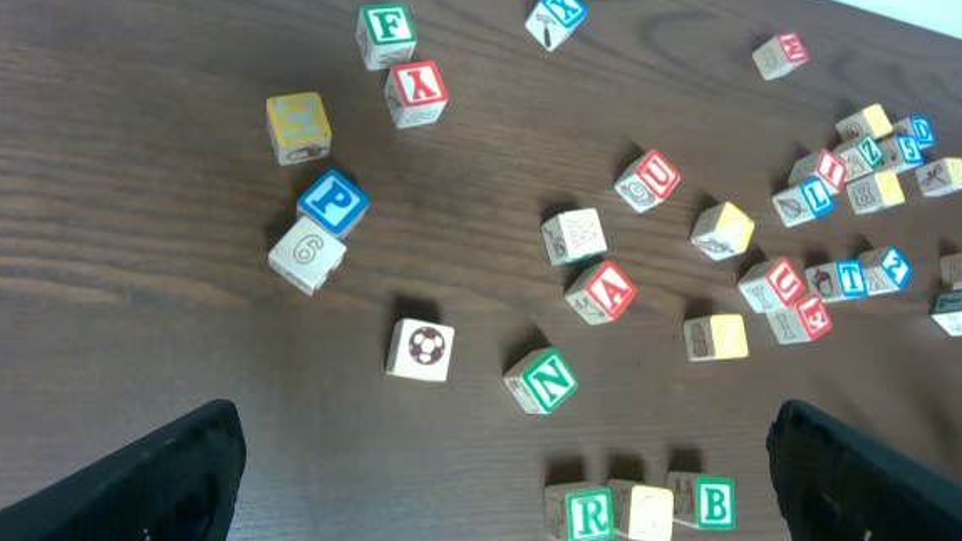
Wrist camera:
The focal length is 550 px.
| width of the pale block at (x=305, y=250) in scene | 3.0cm. |
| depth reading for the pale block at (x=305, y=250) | 29.5cm. |
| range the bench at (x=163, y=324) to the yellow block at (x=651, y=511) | 30.0cm. |
